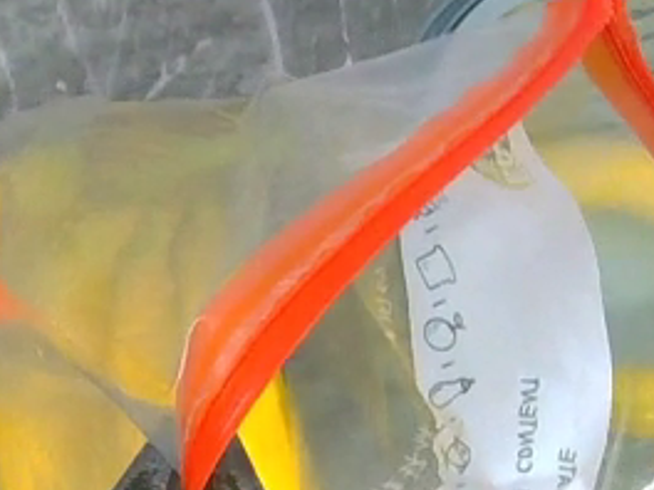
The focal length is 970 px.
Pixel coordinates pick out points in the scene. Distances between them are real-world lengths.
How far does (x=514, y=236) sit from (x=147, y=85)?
254 millimetres

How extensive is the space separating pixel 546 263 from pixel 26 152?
0.844ft

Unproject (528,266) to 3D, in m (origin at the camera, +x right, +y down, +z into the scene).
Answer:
(0.046, 0.005, 0.230)

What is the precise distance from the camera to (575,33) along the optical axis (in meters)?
0.16

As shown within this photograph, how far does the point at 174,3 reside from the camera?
451mm

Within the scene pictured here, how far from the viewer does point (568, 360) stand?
228mm

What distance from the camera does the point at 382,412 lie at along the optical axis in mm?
233

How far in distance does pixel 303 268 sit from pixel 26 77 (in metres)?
0.34

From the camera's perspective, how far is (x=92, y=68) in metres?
0.44

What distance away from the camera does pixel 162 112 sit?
42.6 centimetres

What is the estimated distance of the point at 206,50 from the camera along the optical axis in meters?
0.45

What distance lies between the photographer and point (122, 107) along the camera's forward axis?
428 millimetres

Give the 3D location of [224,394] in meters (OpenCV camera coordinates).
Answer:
(-0.013, 0.019, 0.122)

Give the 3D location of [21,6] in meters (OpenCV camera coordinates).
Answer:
(-0.137, -0.107, 0.433)

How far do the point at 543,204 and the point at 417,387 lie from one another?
0.05 m

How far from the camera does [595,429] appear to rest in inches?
8.99
